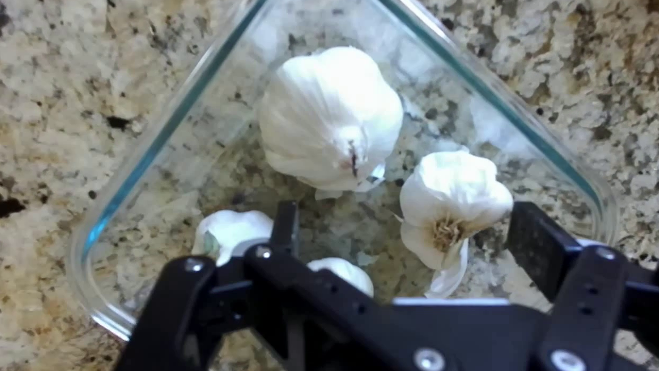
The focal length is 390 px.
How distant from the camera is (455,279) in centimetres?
19.2

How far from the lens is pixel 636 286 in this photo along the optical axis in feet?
0.358

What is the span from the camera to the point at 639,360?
0.233 meters

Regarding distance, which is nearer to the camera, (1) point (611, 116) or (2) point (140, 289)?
(1) point (611, 116)

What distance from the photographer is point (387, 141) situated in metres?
0.165

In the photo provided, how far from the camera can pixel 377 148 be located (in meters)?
0.161

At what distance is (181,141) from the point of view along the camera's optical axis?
19.8 cm

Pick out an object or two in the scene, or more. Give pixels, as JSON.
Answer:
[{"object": "glass bowl", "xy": [170, 132]}]

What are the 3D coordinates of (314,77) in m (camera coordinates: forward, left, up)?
(0.152, 0.006, 0.042)

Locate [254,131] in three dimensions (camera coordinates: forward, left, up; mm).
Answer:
(197, 38, 28)

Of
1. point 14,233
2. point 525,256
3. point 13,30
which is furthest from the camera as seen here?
point 14,233

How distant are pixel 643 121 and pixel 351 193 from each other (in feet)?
0.505

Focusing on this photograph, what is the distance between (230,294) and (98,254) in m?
0.141

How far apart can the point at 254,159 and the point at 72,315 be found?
0.139 meters

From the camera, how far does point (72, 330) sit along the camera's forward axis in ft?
0.735

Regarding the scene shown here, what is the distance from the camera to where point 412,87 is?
19.4 centimetres

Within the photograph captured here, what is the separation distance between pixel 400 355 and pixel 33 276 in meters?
0.228

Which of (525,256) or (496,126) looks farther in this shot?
(496,126)
